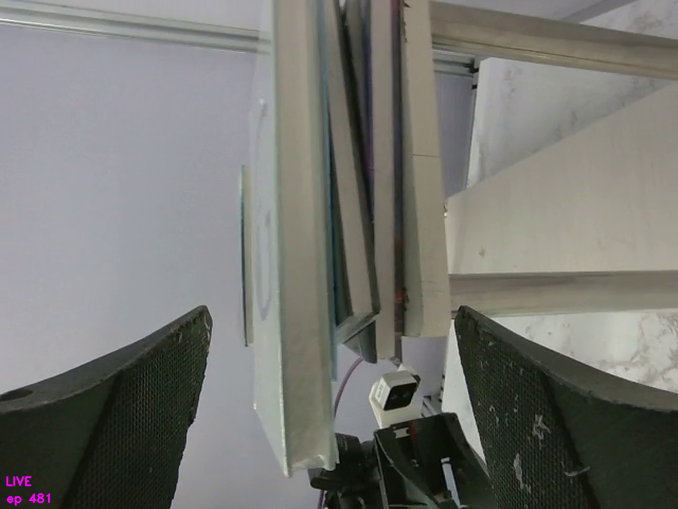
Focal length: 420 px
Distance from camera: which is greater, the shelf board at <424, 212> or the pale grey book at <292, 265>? shelf board
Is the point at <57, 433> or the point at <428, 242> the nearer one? point at <57, 433>
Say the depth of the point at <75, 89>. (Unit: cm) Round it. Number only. 67
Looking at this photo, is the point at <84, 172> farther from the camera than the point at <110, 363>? yes
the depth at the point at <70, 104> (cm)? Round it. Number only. 67
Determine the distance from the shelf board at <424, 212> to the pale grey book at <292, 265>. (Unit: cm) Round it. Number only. 8
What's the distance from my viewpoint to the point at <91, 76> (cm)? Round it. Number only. 67
